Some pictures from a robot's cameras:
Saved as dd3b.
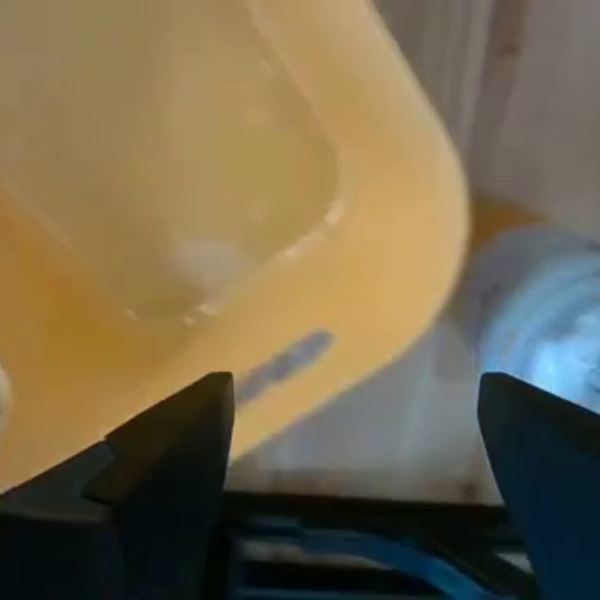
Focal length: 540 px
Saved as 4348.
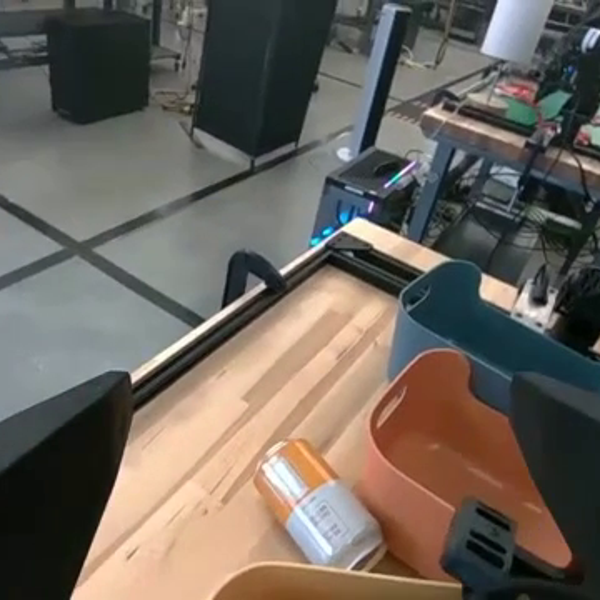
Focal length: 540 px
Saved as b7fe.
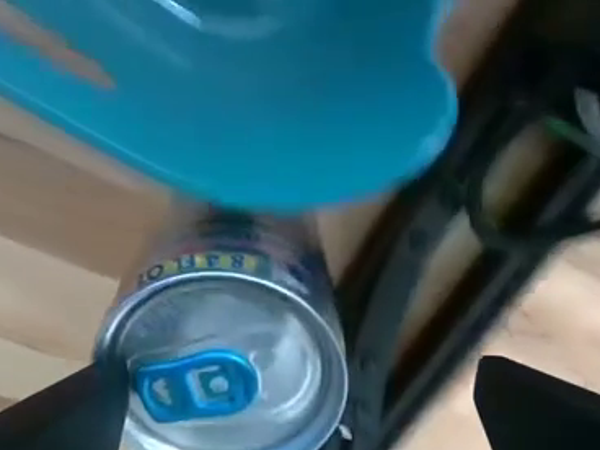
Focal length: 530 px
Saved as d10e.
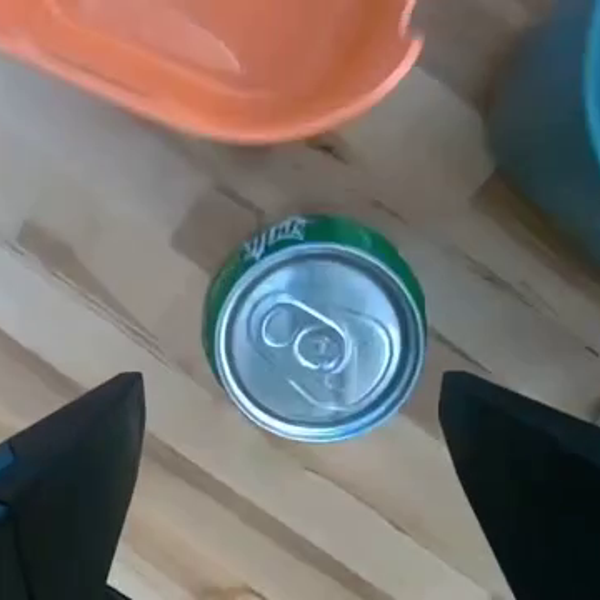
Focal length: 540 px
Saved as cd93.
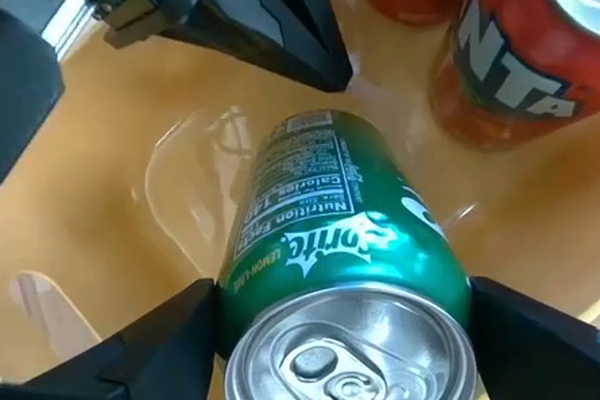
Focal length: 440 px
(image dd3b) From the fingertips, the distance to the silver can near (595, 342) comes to nine centimetres.
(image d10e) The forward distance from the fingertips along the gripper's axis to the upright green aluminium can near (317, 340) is three centimetres.
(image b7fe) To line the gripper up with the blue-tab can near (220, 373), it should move two centimetres left and zero centimetres up.
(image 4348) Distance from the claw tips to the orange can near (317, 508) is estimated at thirty-seven centimetres.
